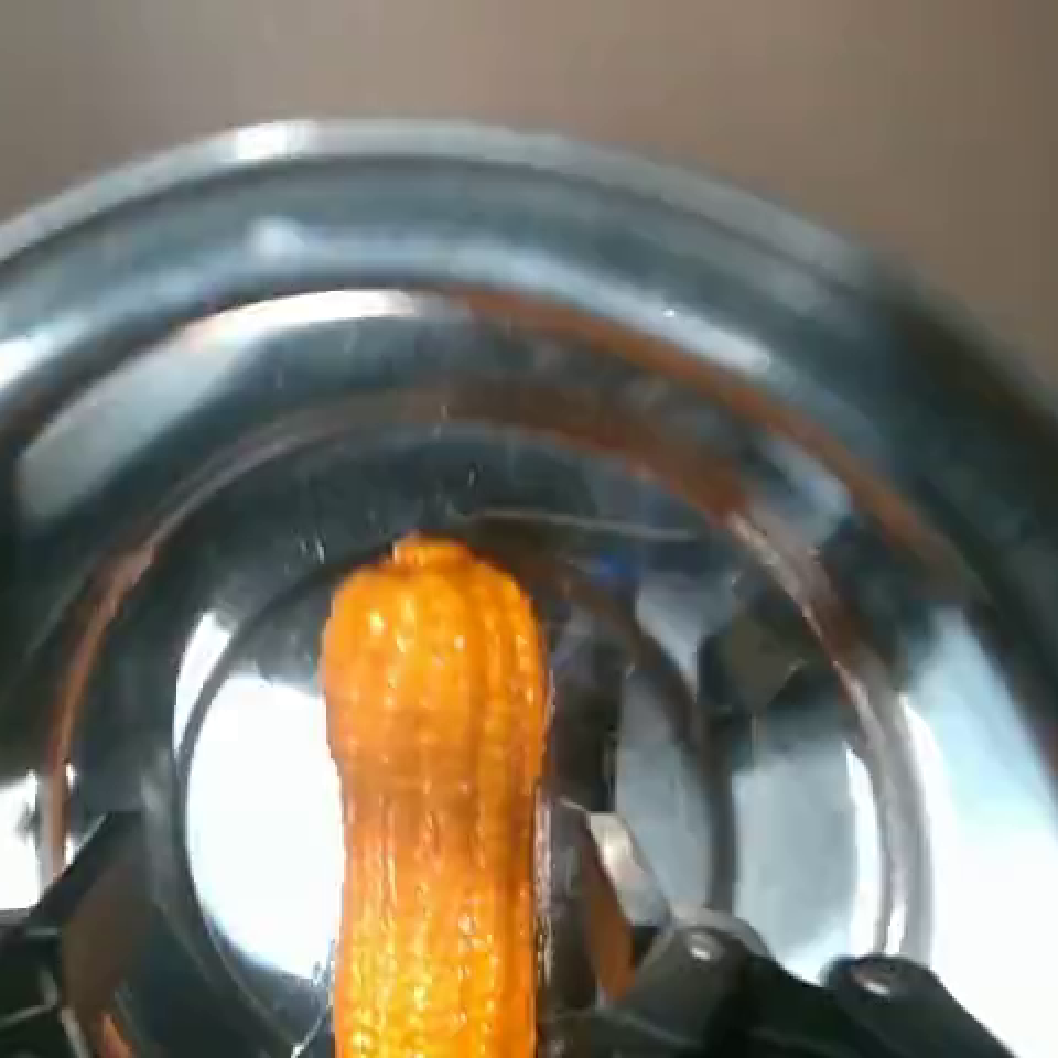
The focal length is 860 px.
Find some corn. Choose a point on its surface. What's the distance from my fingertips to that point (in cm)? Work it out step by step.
Where the fingertips would meet: pixel (370, 831), depth ≈ 15.6 cm
Corn: pixel (437, 774), depth ≈ 12.7 cm
Ahead = object depth − fingertip depth = 12.7 − 15.6 = -2.9 cm
Right of the fingertips ≈ 1.2 cm
Down from the fingertips ≈ -1.9 cm
Distance = √(ahead² + right² + down²) = √((-2.9)² + 1.2² + (-1.9)²) = 3.7 cm
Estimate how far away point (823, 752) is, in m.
0.142
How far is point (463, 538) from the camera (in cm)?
15.9
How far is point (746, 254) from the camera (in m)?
0.126
